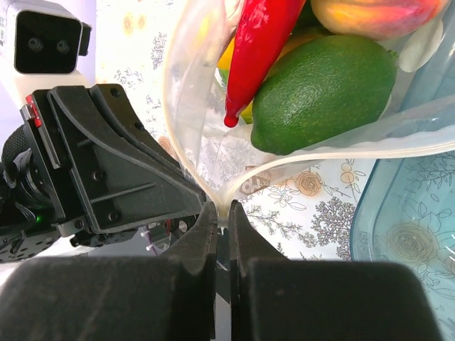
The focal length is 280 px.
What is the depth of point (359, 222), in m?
0.194
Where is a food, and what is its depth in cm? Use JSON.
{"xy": [329, 88], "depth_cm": 13.5}
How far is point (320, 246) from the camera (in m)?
0.306
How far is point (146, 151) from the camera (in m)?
0.178
